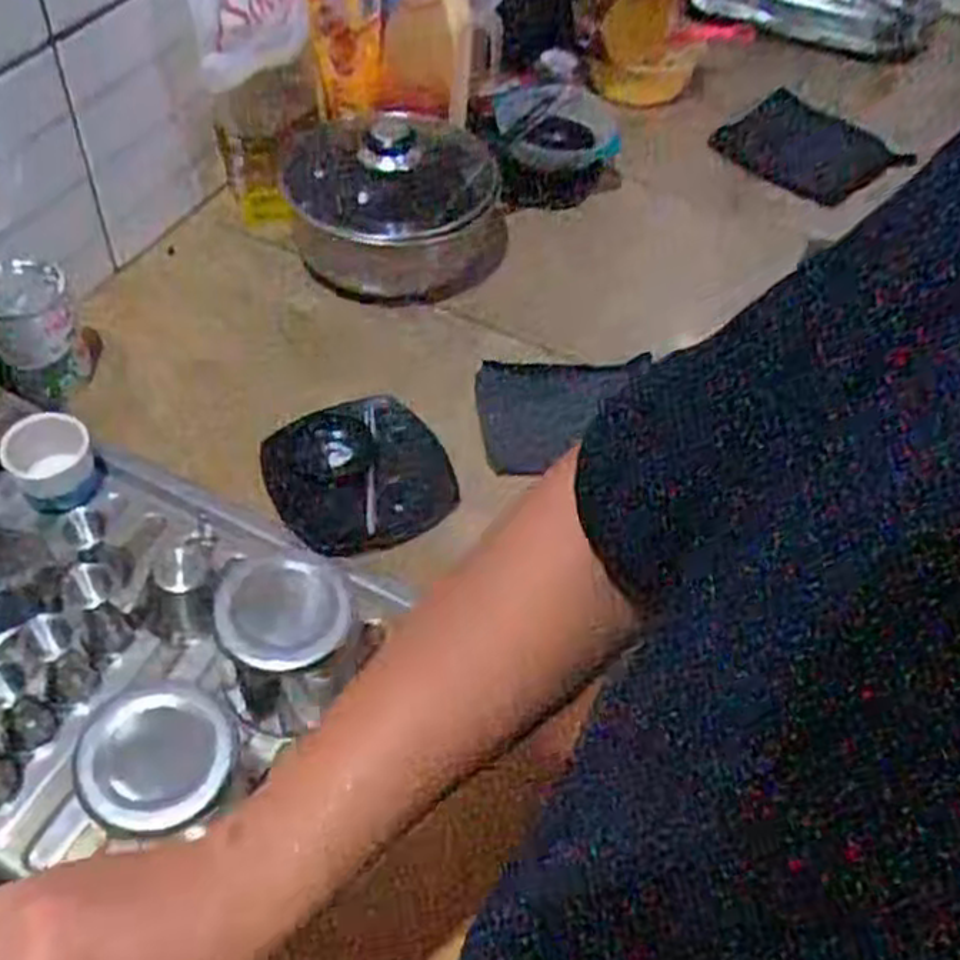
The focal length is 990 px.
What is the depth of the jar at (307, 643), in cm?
67.7
